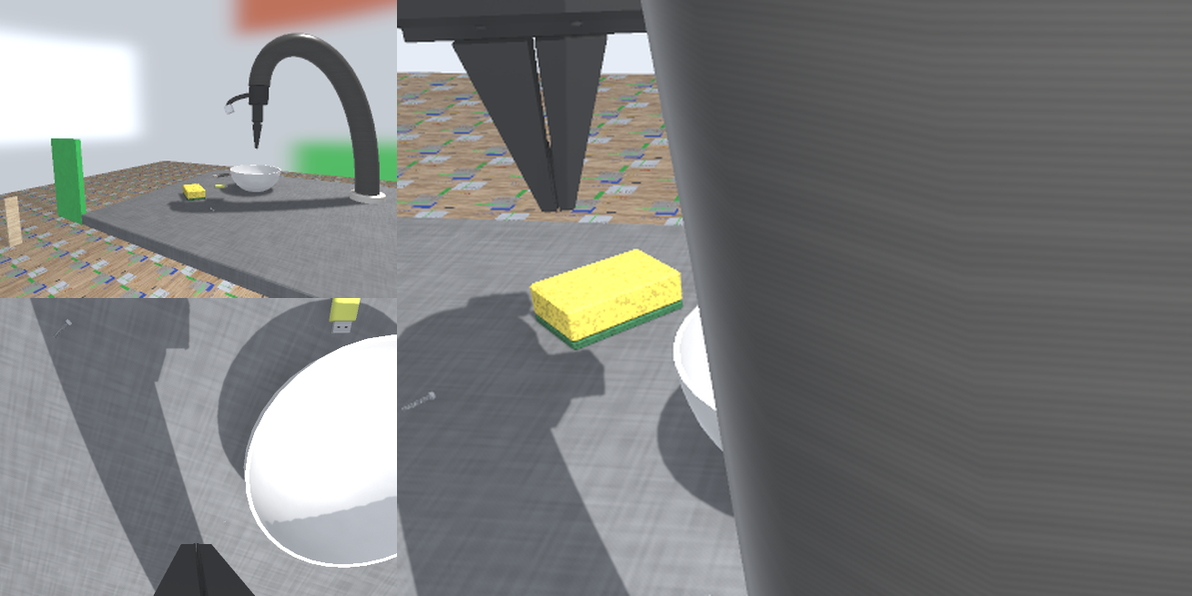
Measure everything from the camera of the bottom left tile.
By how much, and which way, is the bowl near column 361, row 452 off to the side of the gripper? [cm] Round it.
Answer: 17 cm to the right
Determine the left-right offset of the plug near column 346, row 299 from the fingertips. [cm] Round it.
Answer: 13 cm to the right
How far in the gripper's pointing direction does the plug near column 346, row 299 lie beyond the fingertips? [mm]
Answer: 155 mm
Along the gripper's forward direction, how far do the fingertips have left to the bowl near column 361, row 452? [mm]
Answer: 153 mm
